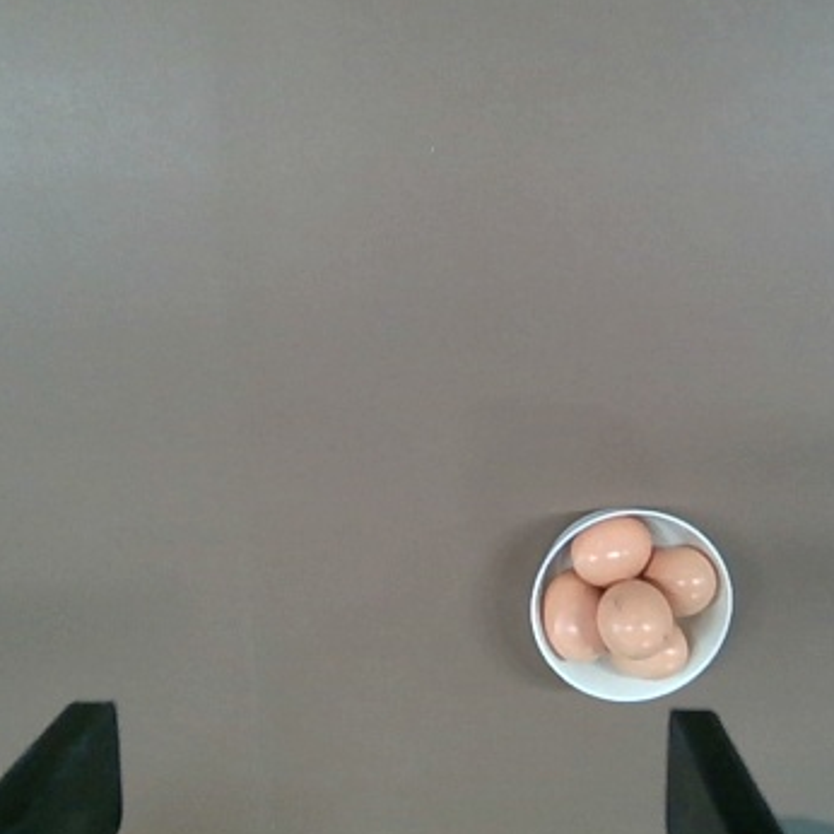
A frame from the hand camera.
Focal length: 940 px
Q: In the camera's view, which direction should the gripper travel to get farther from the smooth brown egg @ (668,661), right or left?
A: left
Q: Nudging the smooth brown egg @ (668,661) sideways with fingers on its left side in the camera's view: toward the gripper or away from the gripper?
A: away from the gripper
